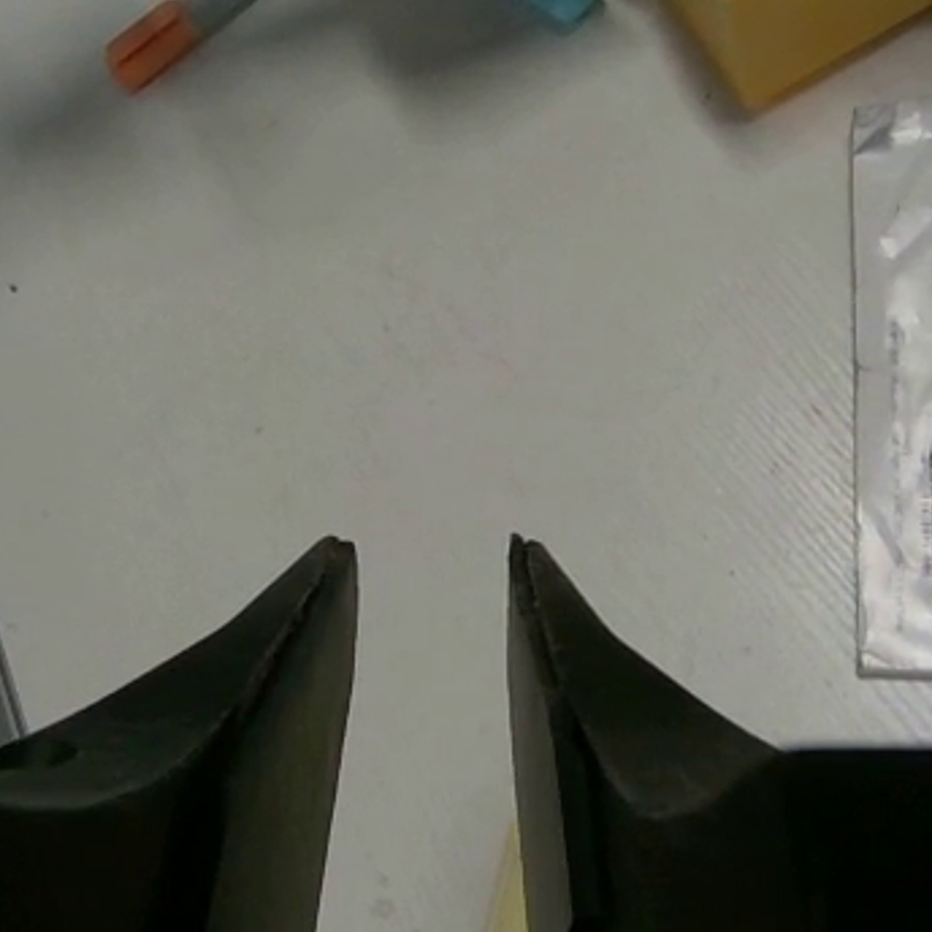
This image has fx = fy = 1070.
<question>Is the orange highlighter located at (158, 41) right of the gripper or left of it?</question>
<answer>left</answer>
<question>If the hand keeps moving straight where it points, how far until the fingertips are level with the orange highlighter located at (158, 41), in mm?</question>
<answer>374mm</answer>
